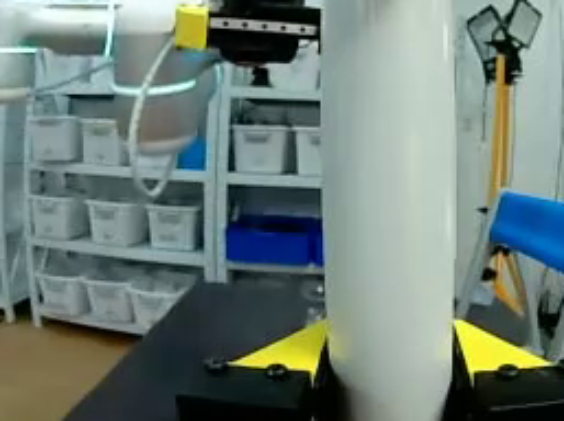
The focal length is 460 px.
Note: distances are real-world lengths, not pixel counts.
Q1. Measure the straight-line distance from the spot at pixel column 106, row 301 to the spot at pixel column 501, row 169. A rough figure will do.
A1. 2.1 m

Q2. What's the camera depth reading for the spot at pixel column 106, row 301? A rough figure will do.
A2. 2.4 m

Q3. Depth of the spot at pixel column 99, row 231 from the viewer? A rough figure will do.
A3. 2.4 m

Q4. What distance separates the spot at pixel column 468, row 207 from the camera? A rough figure will do.
A4. 2.6 m

Q5. Distance of the spot at pixel column 490, row 84 from the lens? A rough figure will do.
A5. 2.4 m

Q6. Measure the spot at pixel column 99, row 231 to the spot at pixel column 490, row 84, straight line. A rough figure will do.
A6. 2.3 m

Q7. Which is further off, the spot at pixel column 501, row 169 or the spot at pixel column 235, row 323?
A7. The spot at pixel column 501, row 169

Q8. What's the distance from my viewpoint to the spot at pixel column 529, row 25? A rough figure will do.
A8. 1.8 m

